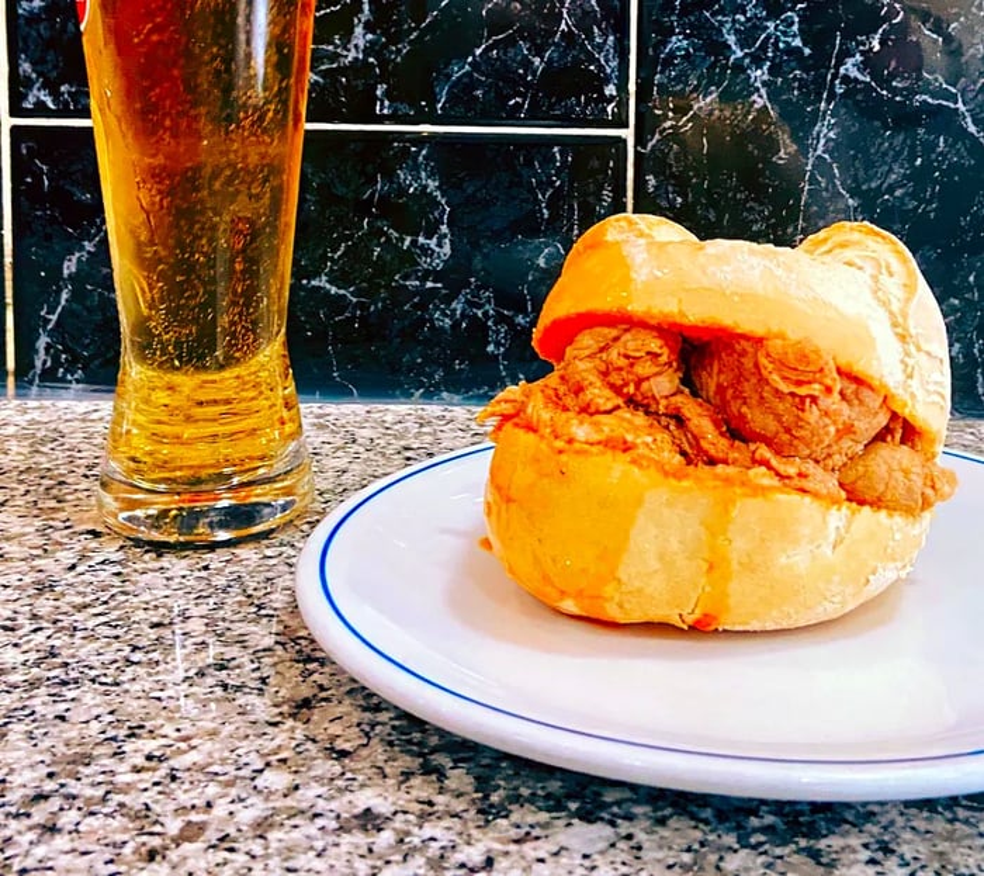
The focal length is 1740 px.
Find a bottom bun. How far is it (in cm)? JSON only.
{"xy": [683, 542], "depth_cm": 42.3}
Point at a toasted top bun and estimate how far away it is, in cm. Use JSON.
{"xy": [766, 301], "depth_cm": 42.0}
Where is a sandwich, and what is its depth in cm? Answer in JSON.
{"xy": [724, 429], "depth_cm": 43.6}
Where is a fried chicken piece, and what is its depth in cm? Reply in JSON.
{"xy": [789, 398], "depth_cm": 42.3}
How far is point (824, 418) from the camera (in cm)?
42.5
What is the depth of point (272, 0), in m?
0.487
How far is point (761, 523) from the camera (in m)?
0.421
